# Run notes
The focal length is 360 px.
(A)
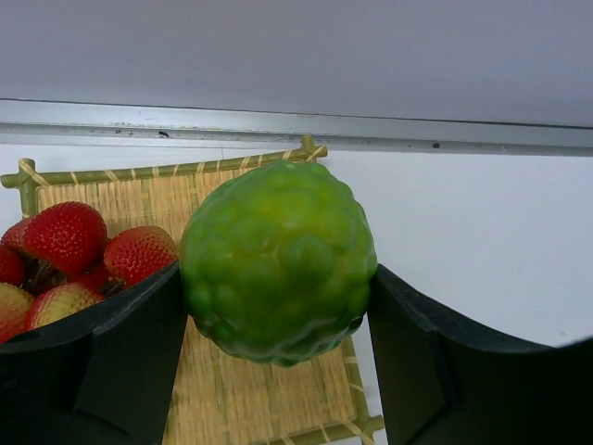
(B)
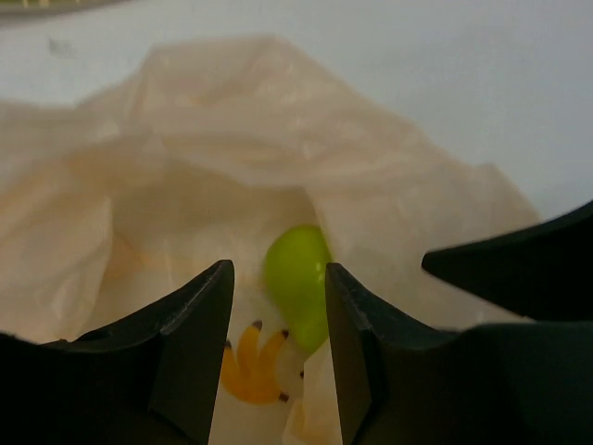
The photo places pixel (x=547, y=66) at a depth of 18 inches.
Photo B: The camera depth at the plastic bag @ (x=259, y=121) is 12 inches.
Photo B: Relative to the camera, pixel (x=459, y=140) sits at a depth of 15 inches.
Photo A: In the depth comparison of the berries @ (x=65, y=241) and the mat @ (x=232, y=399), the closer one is the berries.
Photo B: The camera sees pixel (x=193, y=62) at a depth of 12 inches.
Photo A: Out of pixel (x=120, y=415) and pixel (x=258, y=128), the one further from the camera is pixel (x=258, y=128).
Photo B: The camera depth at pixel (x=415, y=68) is 15 inches.
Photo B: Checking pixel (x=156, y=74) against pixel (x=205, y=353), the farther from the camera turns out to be pixel (x=156, y=74).
